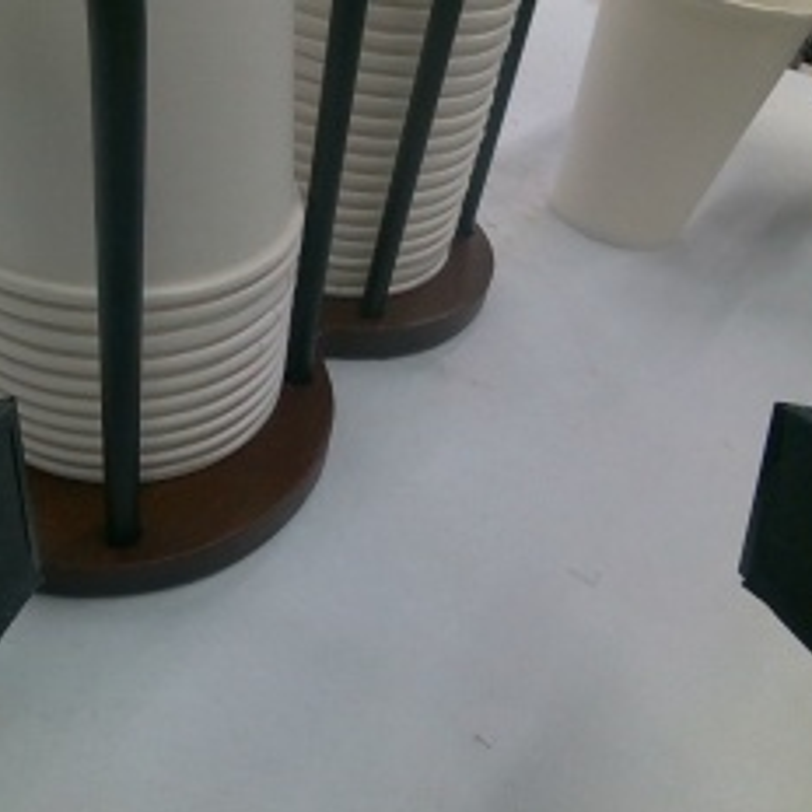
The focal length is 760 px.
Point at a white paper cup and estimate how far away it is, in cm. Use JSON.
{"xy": [687, 57], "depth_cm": 24.4}
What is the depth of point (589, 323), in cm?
25.4
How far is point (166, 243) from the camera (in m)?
0.129
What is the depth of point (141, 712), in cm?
13.9
